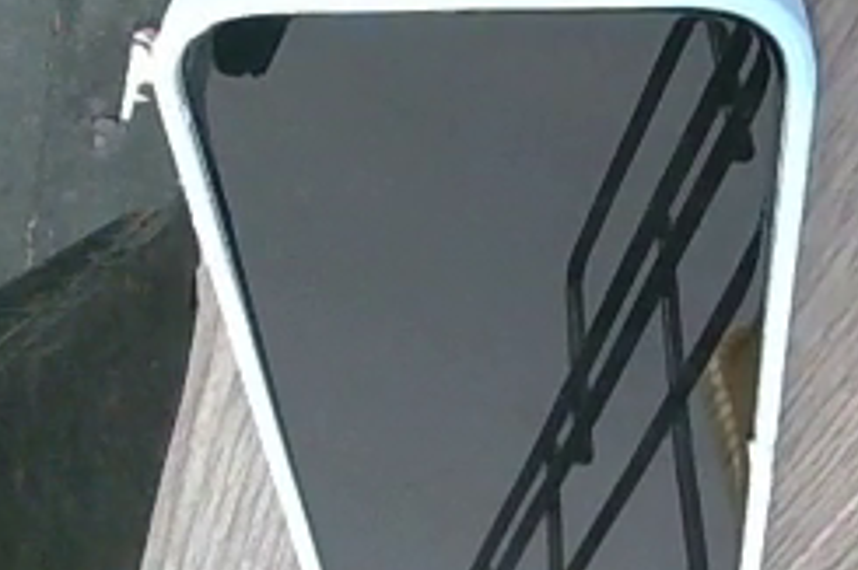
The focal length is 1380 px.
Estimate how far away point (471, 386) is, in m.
0.195
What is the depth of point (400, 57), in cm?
15.5
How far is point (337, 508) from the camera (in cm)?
21.6
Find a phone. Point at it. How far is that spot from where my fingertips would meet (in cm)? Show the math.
Where the fingertips would meet: pixel (532, 254), depth: about 14.9 cm
Phone: pixel (485, 302), depth: about 18.3 cm
Ahead = object depth - fingertip depth = 18.3 - 14.9 = 3.4 cm
Right of the fingertips: about -0.7 cm
Down from the fingertips: about 1.1 cm
Distance = sqrt(ahead^2 + right^2 + down^2) = sqrt(3.4^2 + (-0.7)^2 + 1.1^2) = 3.6 cm
